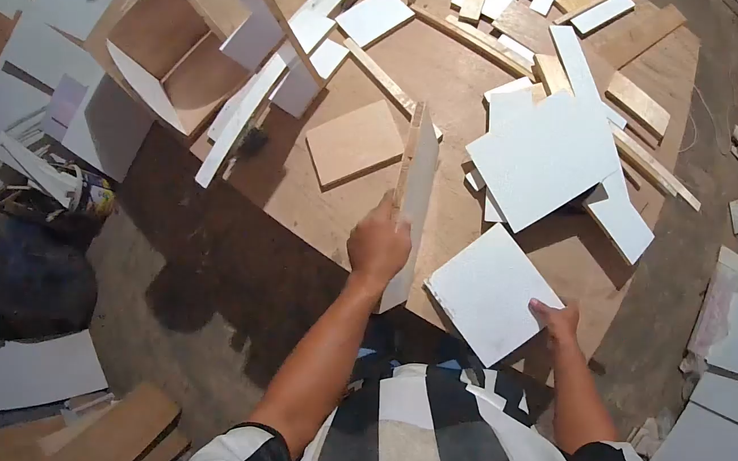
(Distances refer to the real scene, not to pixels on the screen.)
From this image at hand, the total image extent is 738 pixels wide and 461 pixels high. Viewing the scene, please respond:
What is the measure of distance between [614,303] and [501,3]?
2.731 ft

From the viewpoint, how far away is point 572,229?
2.185ft

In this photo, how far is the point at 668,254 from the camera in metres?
1.321

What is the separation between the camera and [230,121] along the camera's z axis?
831 mm

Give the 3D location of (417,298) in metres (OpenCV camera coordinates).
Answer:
(0.104, 0.150, 0.750)

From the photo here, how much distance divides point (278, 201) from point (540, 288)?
637 millimetres

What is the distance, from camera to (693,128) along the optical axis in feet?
3.916

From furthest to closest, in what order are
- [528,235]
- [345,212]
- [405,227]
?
[345,212] > [528,235] > [405,227]

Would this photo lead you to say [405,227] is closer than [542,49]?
Yes

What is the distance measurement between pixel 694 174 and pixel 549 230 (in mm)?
1455

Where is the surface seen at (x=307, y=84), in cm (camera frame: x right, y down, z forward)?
(-16.6, -36.7, 82.8)

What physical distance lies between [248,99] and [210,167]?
0.665 ft

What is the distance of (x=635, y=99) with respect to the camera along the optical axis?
64.5 cm

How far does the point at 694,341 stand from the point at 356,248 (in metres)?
1.823

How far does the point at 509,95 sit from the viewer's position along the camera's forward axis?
69.1 cm

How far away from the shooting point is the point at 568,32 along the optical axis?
705 millimetres

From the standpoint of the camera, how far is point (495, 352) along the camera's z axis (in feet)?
2.176

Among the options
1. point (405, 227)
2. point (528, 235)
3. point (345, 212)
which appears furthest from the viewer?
point (345, 212)

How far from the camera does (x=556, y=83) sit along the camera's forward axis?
67.5cm

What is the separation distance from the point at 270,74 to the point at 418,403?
82.3 cm

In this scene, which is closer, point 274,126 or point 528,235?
point 528,235

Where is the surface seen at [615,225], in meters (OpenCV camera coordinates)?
(0.524, 0.002, 0.615)
